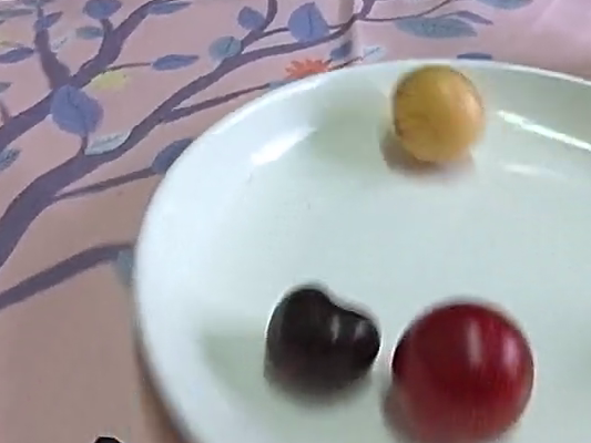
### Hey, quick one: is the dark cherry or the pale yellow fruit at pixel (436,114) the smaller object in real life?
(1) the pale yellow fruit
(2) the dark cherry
2

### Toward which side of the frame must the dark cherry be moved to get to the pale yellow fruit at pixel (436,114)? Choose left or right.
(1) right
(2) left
1

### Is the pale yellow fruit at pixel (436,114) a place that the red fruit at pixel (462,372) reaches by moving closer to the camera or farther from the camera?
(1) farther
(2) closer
1

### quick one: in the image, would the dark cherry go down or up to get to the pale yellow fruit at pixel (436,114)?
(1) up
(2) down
1

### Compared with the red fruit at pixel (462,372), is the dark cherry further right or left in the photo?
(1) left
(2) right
1

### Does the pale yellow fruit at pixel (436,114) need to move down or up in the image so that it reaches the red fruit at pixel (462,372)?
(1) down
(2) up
1

